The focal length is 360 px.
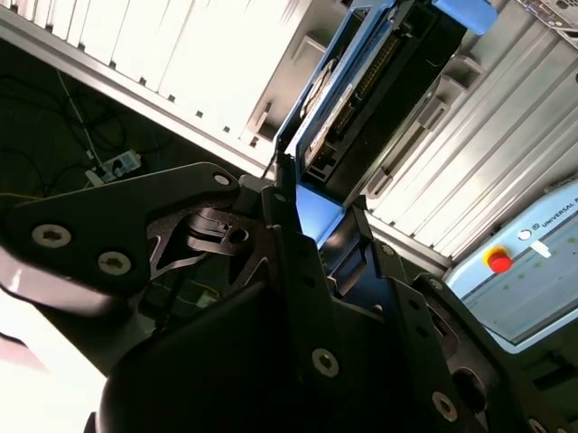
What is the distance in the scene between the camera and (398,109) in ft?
0.413

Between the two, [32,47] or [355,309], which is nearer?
[355,309]

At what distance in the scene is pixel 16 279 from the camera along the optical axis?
6.3 cm

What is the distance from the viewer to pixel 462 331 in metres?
0.105

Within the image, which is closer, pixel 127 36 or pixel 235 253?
pixel 235 253

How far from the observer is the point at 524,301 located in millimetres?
570

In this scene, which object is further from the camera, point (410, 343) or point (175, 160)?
point (175, 160)

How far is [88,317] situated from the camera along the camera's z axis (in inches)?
2.62

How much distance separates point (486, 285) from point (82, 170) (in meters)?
1.439

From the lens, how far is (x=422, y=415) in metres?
0.066

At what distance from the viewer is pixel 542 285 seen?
553 mm

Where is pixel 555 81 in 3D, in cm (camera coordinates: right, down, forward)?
(32.6, -16.2, 42.9)

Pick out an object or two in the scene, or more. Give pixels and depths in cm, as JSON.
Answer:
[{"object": "disk", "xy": [361, 98], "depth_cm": 12.6}, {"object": "red button", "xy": [498, 261], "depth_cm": 50.2}]

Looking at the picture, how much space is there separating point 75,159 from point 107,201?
1.537m

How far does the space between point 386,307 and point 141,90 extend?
0.454 m

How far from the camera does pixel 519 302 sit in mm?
571

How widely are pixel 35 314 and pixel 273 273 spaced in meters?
0.048

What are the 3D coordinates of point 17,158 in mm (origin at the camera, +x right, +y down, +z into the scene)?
(-1058, -221, 1384)
